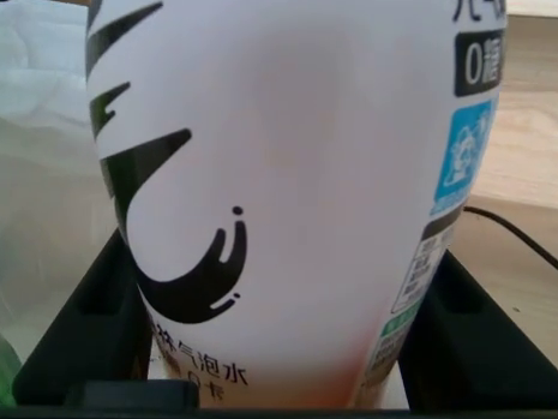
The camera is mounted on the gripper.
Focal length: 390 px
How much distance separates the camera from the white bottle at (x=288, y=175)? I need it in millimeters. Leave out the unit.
54
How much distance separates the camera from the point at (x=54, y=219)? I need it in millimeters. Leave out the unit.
174
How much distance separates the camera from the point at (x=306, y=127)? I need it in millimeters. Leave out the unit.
51
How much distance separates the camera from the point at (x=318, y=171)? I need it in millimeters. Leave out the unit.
54
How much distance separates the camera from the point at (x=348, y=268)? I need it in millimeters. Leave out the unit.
62
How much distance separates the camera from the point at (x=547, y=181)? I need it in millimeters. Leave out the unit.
351
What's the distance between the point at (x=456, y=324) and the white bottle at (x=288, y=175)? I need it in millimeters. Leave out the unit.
48
